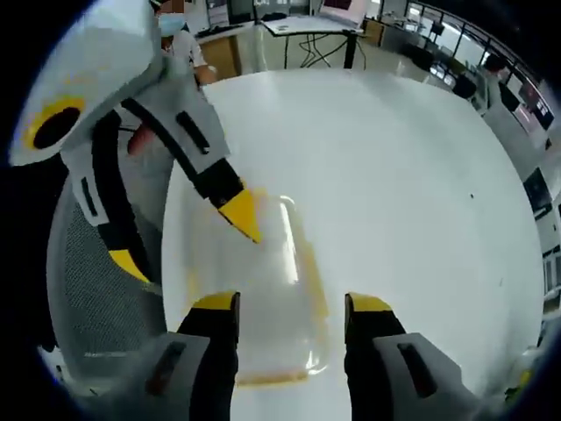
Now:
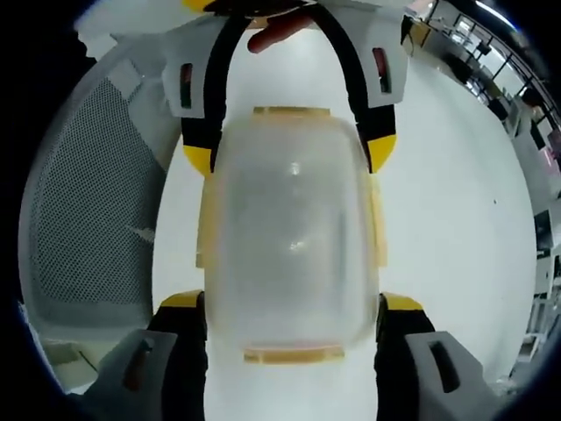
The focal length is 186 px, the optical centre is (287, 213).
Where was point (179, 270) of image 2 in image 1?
hidden
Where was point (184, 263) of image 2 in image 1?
hidden
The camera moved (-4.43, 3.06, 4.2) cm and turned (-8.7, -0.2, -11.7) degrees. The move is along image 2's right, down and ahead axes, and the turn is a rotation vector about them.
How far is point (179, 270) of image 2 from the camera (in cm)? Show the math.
Same point in image 1: hidden, so can't triangulate
Depth by eye ≈ 16.5 cm
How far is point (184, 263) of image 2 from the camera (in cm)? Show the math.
Same point in image 1: hidden, so can't triangulate
Depth by eye ≈ 16.8 cm
